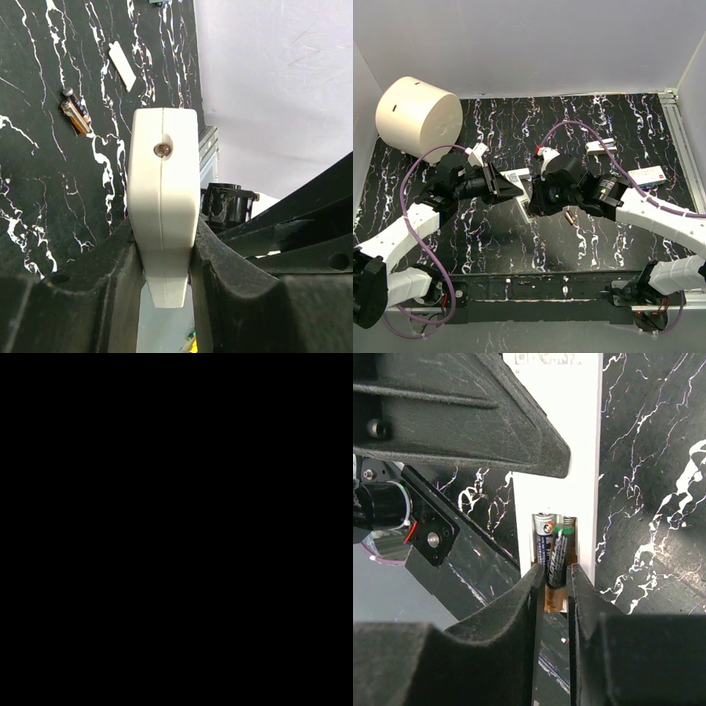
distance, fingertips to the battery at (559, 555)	1.0 centimetres
